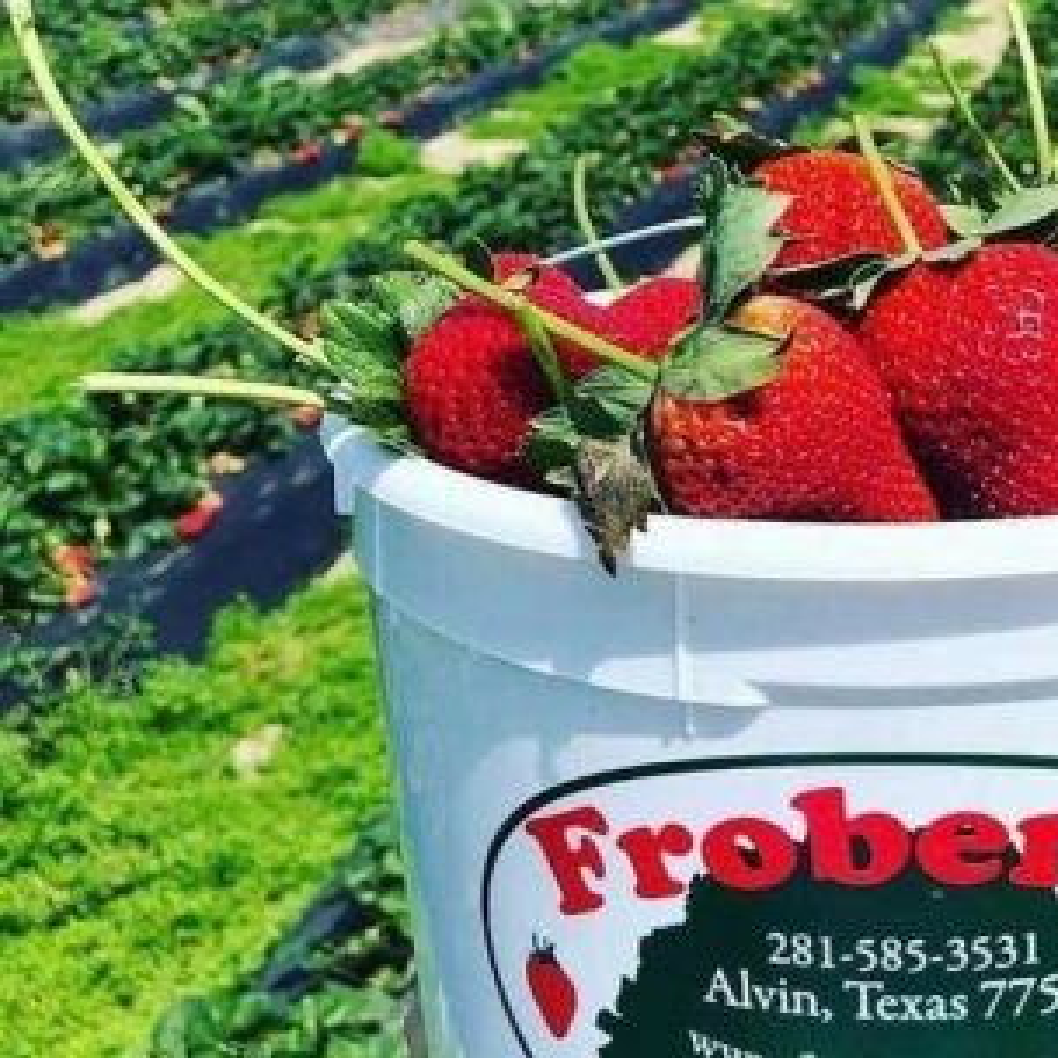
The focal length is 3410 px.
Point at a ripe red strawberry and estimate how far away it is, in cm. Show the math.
Position in the image: (791, 436)
Endpoints: (652, 436), (899, 436)
Span in pixels = 899 − 652 = 247 px
True span ≈ 4.2 cm
Distance from the camera = focal length × true span ÷ span in pixels = 3410 × 4.2 ÷ 247 = 58.0 cm
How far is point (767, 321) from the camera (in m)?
0.584
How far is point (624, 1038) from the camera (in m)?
0.608
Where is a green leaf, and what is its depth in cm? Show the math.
Position in the image: (736, 238)
Endpoints: (722, 318), (746, 186)
Span in pixels = √((746 − 722)² + (318 − 186)²) = 134 px
True span ≈ 2.3 cm
Distance from the camera = focal length × true span ÷ span in pixels = 3410 × 2.3 ÷ 134 = 58.5 cm
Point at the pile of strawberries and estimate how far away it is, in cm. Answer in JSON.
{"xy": [864, 363], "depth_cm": 59.4}
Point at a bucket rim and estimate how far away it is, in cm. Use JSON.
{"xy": [958, 534], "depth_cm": 55.4}
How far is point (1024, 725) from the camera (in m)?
0.569
